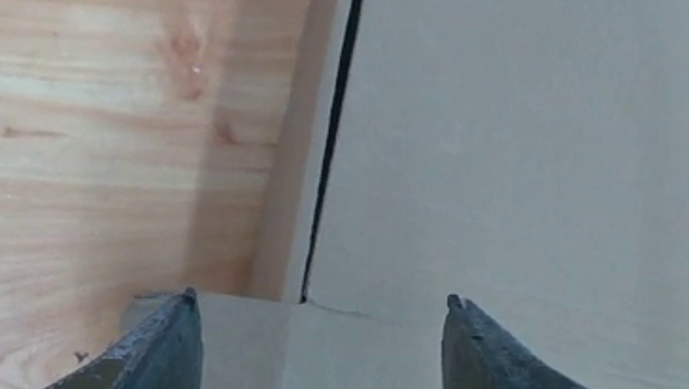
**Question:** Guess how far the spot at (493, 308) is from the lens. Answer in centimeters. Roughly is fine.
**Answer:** 26 cm

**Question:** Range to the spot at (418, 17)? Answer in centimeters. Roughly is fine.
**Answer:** 27 cm

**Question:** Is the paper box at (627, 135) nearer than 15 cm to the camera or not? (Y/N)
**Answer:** N

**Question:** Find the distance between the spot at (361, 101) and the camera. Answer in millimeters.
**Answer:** 256 mm

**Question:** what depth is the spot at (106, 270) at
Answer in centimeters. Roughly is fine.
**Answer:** 28 cm

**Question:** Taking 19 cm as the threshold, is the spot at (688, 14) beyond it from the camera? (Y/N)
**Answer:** Y

